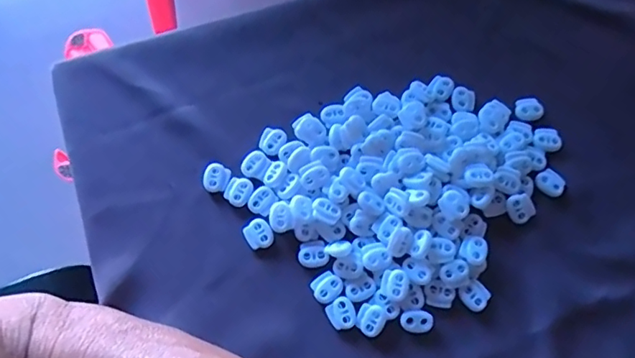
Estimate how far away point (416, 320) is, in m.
0.366
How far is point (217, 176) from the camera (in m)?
0.399
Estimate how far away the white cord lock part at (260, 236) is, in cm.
38.6
